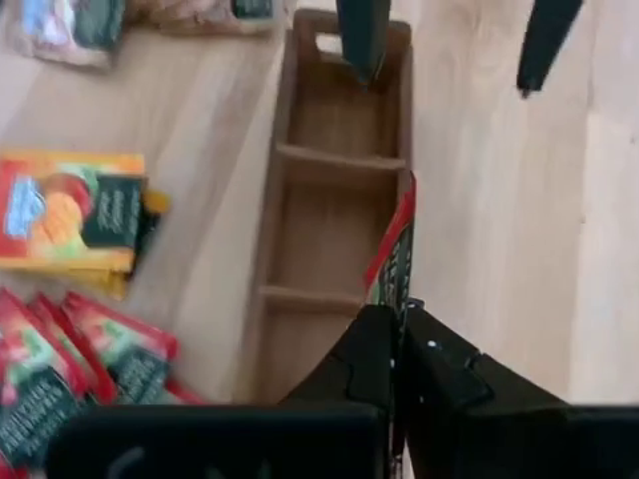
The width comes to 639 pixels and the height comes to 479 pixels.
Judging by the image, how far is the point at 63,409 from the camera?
0.213 metres

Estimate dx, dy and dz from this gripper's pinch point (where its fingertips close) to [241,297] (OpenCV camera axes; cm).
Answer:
(-6.3, 1.4, 14.6)

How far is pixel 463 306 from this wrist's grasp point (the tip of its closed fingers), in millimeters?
169

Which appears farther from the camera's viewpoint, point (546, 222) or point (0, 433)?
point (546, 222)

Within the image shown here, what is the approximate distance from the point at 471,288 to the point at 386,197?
0.256 feet

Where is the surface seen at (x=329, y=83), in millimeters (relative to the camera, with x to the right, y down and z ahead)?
(7, -104, 287)

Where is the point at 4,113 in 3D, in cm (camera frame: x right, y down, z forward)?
(-19.5, -7.8, 28.1)

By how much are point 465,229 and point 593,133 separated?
0.134 metres

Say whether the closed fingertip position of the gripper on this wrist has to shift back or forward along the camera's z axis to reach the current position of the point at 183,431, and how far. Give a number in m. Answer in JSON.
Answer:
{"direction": "back", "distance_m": 0.072}

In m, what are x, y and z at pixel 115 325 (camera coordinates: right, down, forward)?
(-0.108, 0.046, 0.236)

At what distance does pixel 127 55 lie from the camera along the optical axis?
301 millimetres

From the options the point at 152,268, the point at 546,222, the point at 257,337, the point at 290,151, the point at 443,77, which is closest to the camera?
the point at 257,337

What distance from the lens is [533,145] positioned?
0.984 feet

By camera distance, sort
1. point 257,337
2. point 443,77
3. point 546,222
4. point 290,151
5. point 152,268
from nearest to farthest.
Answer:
point 257,337 → point 290,151 → point 152,268 → point 546,222 → point 443,77

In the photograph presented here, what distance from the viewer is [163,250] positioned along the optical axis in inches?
10.22

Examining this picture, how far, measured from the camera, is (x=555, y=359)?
0.252 metres

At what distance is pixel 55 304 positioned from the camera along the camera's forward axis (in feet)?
0.807

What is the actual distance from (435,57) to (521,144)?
0.091m

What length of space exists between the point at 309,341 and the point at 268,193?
0.285ft

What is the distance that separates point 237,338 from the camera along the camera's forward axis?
0.246 metres

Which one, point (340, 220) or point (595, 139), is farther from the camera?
point (595, 139)

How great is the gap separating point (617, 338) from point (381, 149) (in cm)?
19.2

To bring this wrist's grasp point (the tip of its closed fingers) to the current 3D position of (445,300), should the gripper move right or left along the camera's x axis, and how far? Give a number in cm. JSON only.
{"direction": "right", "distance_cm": 5.9}

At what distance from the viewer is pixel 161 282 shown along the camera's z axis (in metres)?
0.254

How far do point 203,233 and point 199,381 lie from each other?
0.085 meters

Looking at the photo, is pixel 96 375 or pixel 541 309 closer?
pixel 96 375

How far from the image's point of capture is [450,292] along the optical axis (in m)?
0.262
